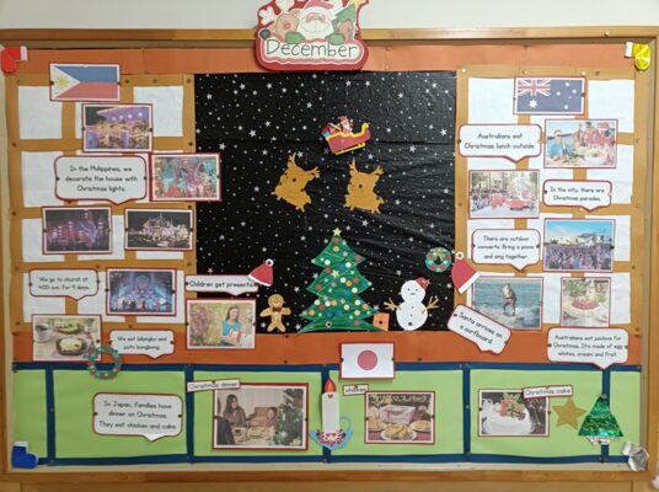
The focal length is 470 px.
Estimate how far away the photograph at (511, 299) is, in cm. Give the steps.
Endpoints: (470, 302), (543, 302)
True size ≈ 20.4 cm
Size in pixels = 543 - 470 = 73 px
Depth = focal length × true size / size in pixels = 470 × 20.4 / 73 = 131.3 cm
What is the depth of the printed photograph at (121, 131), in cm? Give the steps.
Endpoints: (81, 128), (153, 128)
True size ≈ 19.9 cm
Size in pixels = 153 - 81 = 72 px
Depth = focal length × true size / size in pixels = 470 × 19.9 / 72 = 129.9 cm
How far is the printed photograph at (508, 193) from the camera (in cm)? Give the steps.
Endpoints: (468, 193), (538, 193)
True size ≈ 20.3 cm
Size in pixels = 538 - 468 = 70 px
Depth = focal length × true size / size in pixels = 470 × 20.3 / 70 = 136.3 cm
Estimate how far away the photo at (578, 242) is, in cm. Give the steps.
Endpoints: (543, 245), (614, 245)
True size ≈ 20.7 cm
Size in pixels = 614 - 543 = 71 px
Depth = focal length × true size / size in pixels = 470 × 20.7 / 71 = 137.0 cm
